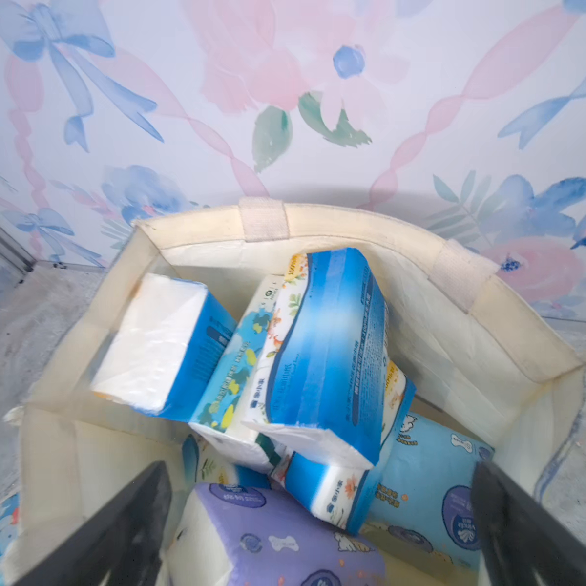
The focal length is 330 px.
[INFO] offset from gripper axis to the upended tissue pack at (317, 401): left 0.01m / down 0.05m
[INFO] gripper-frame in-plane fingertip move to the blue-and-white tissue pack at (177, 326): left 0.11m / down 0.04m
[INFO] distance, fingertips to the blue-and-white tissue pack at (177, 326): 0.19m
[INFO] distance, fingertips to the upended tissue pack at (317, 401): 0.10m
